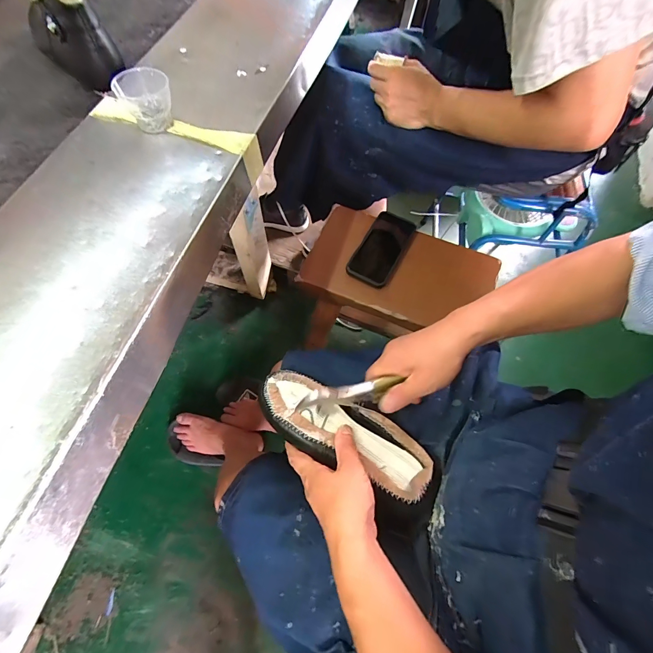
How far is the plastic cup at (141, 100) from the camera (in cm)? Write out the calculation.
Endpoints: (146, 66), (146, 133)
Physical size ≈ 8.7 cm
Size in pixels = 133 - 66 = 67 px
Focal length ≈ 340 px
Depth = focal length * physical size / size in pixels = 340 * 8.7 / 67 = 44.1 cm
